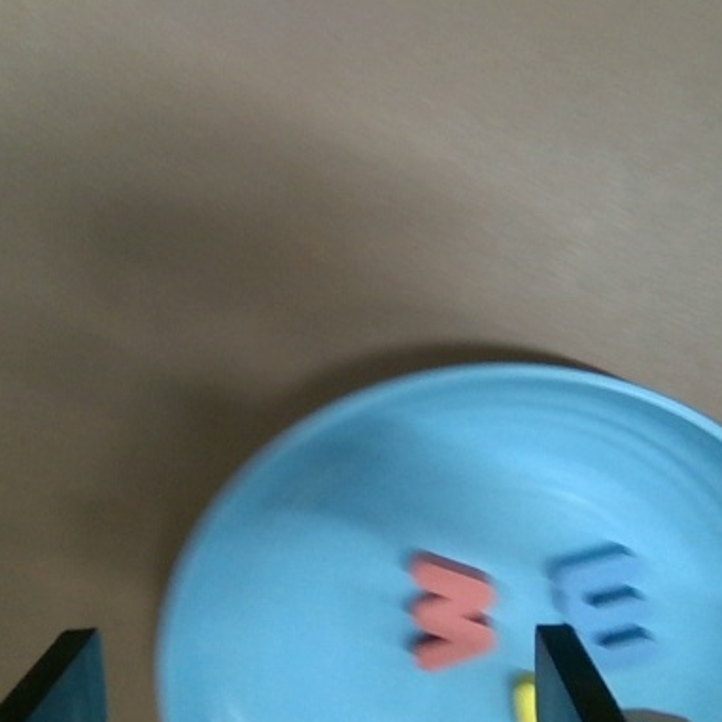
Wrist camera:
**Question:** How far is the blue plate at (573, 484) laterally from where the fingertips are?
**Answer:** 7.1 centimetres to the right

**Question:** Would the blue plate at (573, 484) remain out ahead of the end effector after it moves 4 centimetres forward?
**Answer:** yes

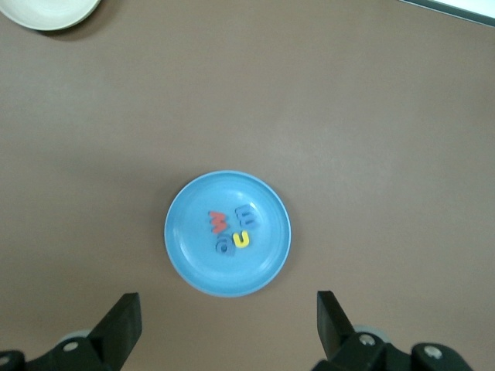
**Question:** How far is the blue plate at (227, 223) laterally from where the fingertips are?
**Answer:** 2.1 centimetres to the left

**Question:** Would the blue plate at (227, 223) remain out ahead of the end effector after it moves 60 centimetres forward?
**Answer:** no

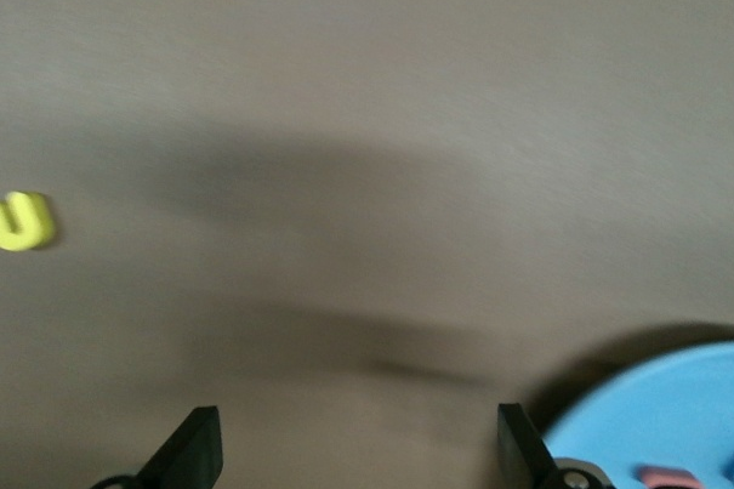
**Question:** How far is the small yellow letter at (26, 219) laterally from where the fingertips are?
**Answer:** 15.0 centimetres to the left

**Question:** Would the small yellow letter at (26, 219) remain out ahead of the end effector after it moves 2.3 centimetres forward?
**Answer:** yes

